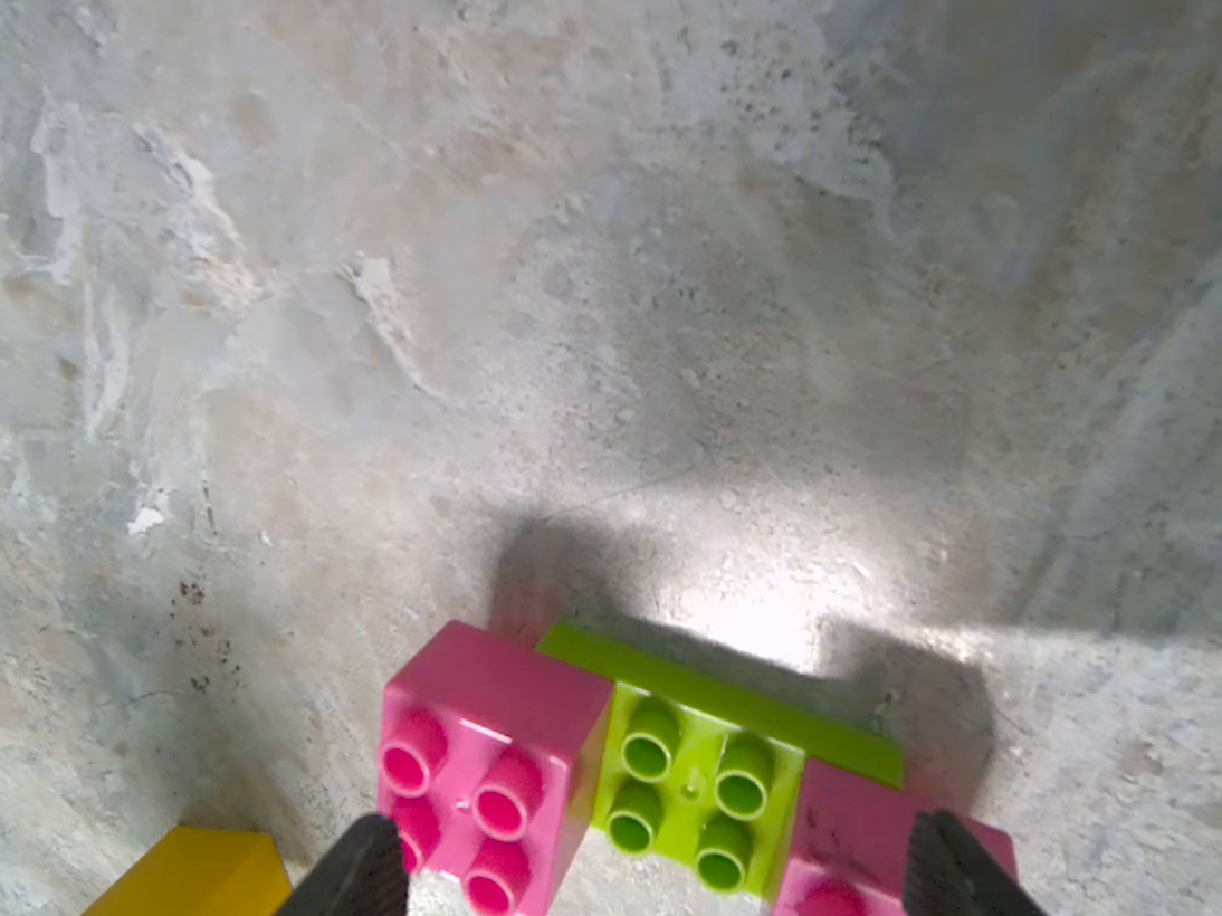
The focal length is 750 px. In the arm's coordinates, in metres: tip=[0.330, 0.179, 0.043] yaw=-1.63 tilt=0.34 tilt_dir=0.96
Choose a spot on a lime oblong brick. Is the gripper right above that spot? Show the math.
Lime oblong brick: pixel (696, 789)
Where the gripper would land: (701, 704)
Offset right in the image ≈ 0.000 m
Offset up in the image ≈ -0.014 m
Image right, in the arm's axes = (cos(yaw), sin(yaw)) = (cos(-1.63), sin(-1.63)) = (-0.059, -0.998)
Image up, in the arm's axes = (-sin(yaw), cos(yaw)) = (0.998, -0.059)
Move = offset right * image right + offset up * image up = 0.000 * (-0.059, -0.998) + (-0.014) * (0.998, -0.059) = (-0.014, 0.001) m
Goal = tip + move = (0.330, 0.179) + (-0.014, 0.001) = (0.316, 0.180) m
Distance to move = sqrt((-0.014)^2 + 0.001^2) = 0.014 m
Lined up (within 0.02 m)? 0.014 < 0.02, so yes
